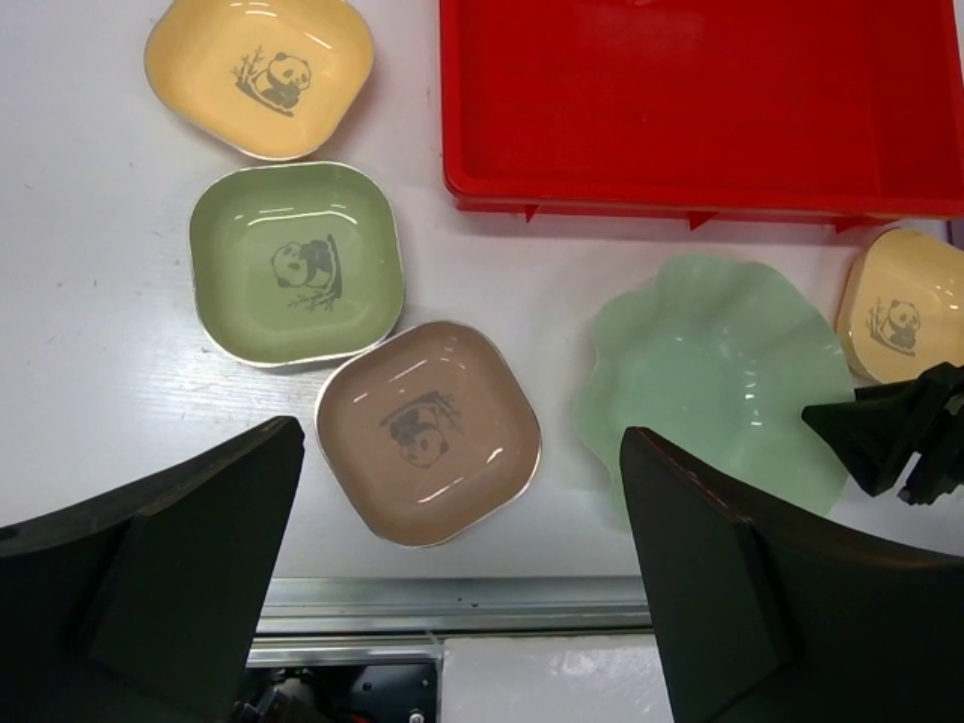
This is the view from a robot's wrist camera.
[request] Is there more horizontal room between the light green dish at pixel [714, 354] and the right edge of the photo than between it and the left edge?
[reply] No.
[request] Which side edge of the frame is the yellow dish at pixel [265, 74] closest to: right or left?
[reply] Left.
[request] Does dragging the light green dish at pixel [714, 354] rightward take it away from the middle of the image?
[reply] Yes.
